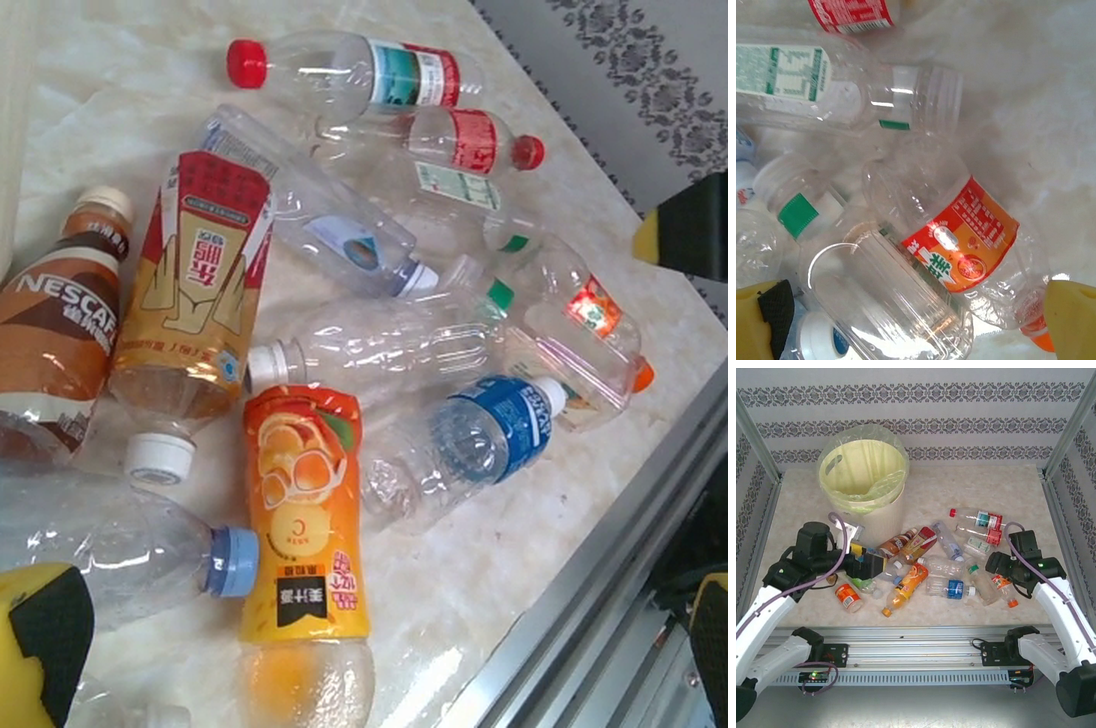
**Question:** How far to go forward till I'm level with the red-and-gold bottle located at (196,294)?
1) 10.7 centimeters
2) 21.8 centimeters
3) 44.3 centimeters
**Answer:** 2) 21.8 centimeters

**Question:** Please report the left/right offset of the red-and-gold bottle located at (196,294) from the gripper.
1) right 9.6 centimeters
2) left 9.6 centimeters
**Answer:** 2) left 9.6 centimeters

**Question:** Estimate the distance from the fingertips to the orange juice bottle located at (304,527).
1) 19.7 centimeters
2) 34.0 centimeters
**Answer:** 1) 19.7 centimeters

